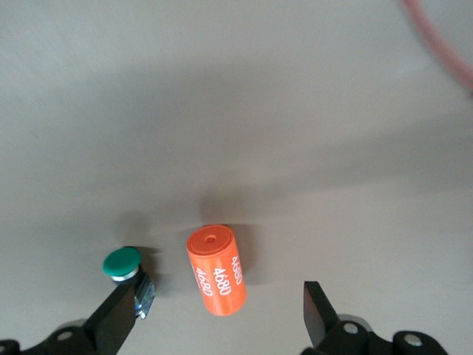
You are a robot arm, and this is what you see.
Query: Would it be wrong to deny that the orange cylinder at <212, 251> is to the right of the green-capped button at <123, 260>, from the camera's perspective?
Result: yes
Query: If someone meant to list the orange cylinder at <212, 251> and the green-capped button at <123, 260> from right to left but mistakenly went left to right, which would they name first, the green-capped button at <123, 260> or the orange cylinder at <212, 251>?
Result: the green-capped button
